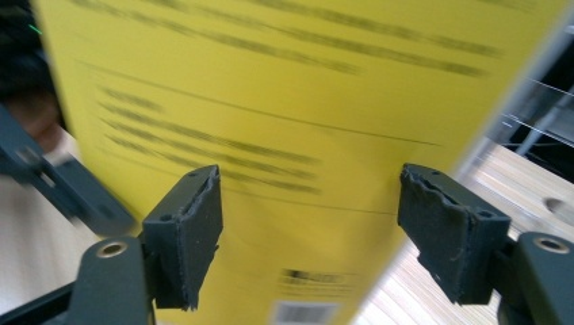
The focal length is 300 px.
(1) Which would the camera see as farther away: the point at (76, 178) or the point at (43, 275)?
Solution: The point at (43, 275).
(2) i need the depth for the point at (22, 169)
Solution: About 118 millimetres.
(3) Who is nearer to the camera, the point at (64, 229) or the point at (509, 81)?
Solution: The point at (509, 81).
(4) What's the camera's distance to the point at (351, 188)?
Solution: About 119 millimetres.
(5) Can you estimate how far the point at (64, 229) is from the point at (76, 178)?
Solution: About 123 millimetres.
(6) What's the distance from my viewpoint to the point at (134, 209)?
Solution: About 130 millimetres.
